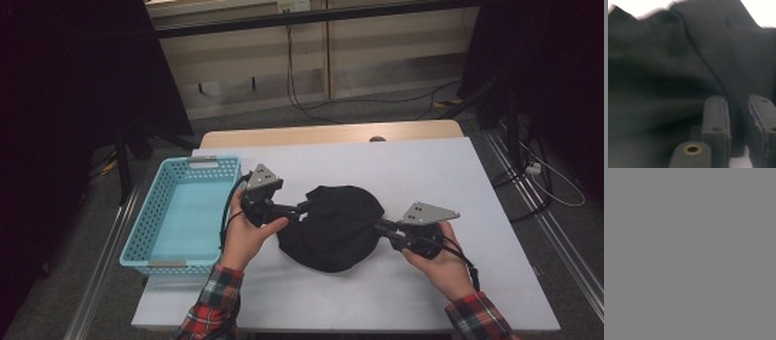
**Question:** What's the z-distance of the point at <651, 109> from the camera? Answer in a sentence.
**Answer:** From the viewpoint of this photo, the point at <651, 109> is 16 cm away.

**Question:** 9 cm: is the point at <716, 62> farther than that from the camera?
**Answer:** Yep

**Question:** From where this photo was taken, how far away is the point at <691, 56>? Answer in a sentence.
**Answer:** From where the picture was taken, the point at <691, 56> is about 18 cm away.

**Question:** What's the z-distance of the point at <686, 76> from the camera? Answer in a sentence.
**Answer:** The estimated depth of the point at <686, 76> from the camera is 16 cm.

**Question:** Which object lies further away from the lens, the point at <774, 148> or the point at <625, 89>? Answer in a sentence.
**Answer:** For the point at <774, 148> versus the point at <625, 89>, the deeper object is the point at <625, 89>.

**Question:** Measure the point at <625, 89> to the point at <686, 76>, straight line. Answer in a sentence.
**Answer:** A straight line from the point at <625, 89> to the point at <686, 76> would be 5 cm long.

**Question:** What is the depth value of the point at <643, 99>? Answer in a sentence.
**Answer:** In camera coordinates, the point at <643, 99> has a depth of 17 cm.

